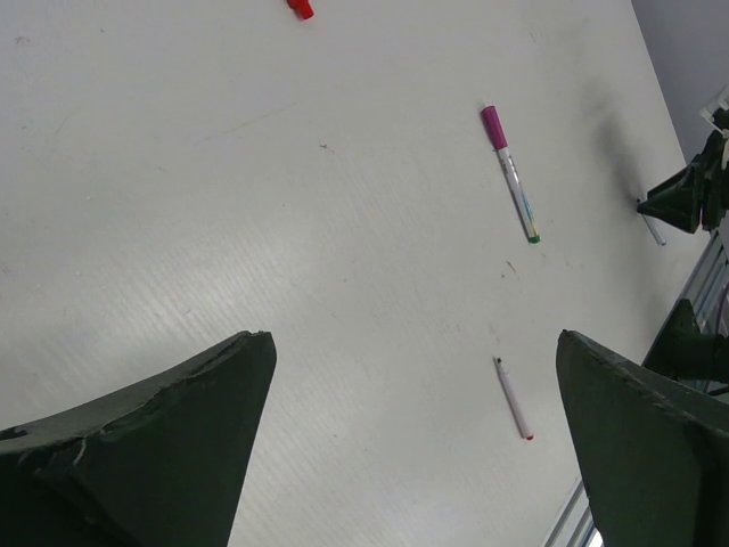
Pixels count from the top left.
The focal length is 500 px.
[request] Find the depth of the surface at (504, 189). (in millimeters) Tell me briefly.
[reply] Relative to the camera, the surface at (504, 189) sits at a depth of 469 mm.
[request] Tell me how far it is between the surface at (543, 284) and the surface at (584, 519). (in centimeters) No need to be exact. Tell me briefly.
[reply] Straight-line distance, the surface at (543, 284) to the surface at (584, 519): 25 cm.
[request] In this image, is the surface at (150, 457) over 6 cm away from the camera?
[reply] yes
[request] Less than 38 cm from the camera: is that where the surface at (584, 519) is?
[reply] no
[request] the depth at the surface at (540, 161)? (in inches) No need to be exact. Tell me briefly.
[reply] Looking through the camera, the surface at (540, 161) is about 20 in away.
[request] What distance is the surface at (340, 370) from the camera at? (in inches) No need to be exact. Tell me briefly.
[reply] The surface at (340, 370) sits 14 in from the camera.
